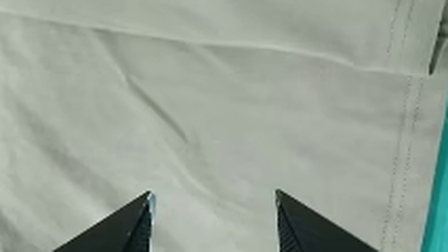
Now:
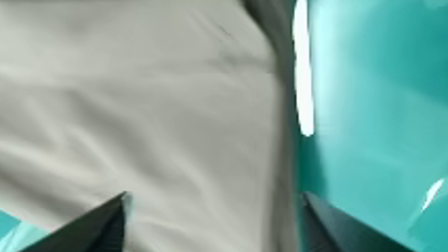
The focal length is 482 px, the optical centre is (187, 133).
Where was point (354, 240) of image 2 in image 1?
on the gripper
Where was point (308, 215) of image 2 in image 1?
on the gripper
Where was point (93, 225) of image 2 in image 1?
on the gripper
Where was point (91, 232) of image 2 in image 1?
on the gripper
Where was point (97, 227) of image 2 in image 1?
on the gripper
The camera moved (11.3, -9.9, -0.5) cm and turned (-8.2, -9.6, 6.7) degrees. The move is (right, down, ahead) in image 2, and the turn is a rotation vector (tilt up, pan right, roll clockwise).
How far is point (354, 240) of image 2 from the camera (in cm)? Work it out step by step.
Same point in image 1: it moves with the camera, so can't triangulate
Depth by eye ≈ 12.3 cm
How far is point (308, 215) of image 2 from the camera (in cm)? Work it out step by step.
Same point in image 1: it moves with the camera, so can't triangulate
Depth by eye ≈ 15.1 cm
